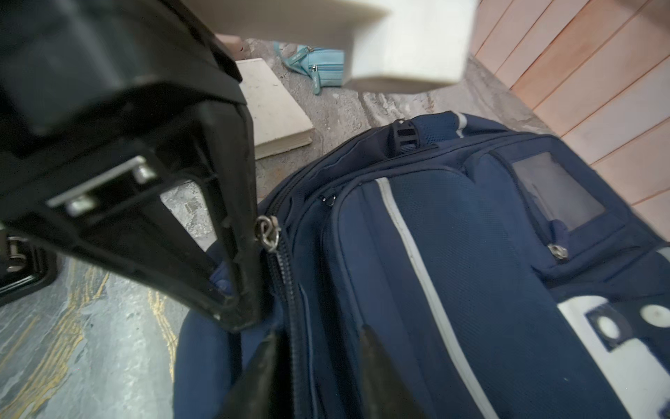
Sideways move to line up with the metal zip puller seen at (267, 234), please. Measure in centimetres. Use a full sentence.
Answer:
The lateral move that lines the hand up with the metal zip puller seen at (267, 234) is 1.9 centimetres left.
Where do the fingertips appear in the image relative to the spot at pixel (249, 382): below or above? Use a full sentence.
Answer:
In the image, the fingertips are above the spot at pixel (249, 382).
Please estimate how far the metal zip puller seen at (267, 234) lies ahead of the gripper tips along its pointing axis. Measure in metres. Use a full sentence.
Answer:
For the fingertips to be even with the metal zip puller seen at (267, 234), the arm must advance 0.015 metres.
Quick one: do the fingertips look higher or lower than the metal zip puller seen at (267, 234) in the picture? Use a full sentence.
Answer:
The fingertips are lower in the picture.
